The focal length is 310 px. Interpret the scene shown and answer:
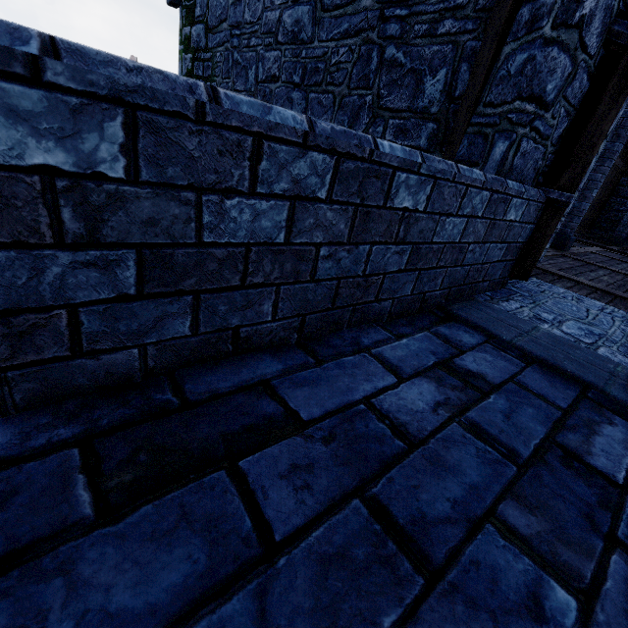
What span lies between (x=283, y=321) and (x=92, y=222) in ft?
2.82

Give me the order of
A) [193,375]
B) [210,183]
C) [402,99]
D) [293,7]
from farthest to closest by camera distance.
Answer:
[293,7], [402,99], [193,375], [210,183]

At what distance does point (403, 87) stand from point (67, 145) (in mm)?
3330

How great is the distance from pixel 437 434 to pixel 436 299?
1.44m

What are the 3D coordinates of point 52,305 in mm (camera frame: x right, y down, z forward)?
(-764, -24, 917)

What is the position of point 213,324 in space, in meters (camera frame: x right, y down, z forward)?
(-0.42, 0.04, 1.30)

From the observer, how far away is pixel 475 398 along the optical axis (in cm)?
159

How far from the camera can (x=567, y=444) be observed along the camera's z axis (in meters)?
1.42

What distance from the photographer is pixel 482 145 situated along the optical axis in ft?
8.11

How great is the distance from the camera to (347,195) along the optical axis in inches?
55.8

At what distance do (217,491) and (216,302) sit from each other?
67 centimetres

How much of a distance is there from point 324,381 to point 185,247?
31.9 inches

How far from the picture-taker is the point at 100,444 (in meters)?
0.97

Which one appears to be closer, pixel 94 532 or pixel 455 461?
pixel 94 532

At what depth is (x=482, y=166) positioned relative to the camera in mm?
2492

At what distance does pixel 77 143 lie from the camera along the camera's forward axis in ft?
2.58

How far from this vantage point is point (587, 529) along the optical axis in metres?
1.05

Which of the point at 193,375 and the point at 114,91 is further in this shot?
the point at 193,375

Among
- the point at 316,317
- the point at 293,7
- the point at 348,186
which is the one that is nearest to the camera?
the point at 348,186

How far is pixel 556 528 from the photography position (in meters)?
1.03

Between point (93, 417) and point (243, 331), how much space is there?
24.3 inches

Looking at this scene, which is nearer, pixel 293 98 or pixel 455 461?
pixel 455 461

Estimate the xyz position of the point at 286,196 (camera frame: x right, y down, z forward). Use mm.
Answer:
(-109, -457, 1225)
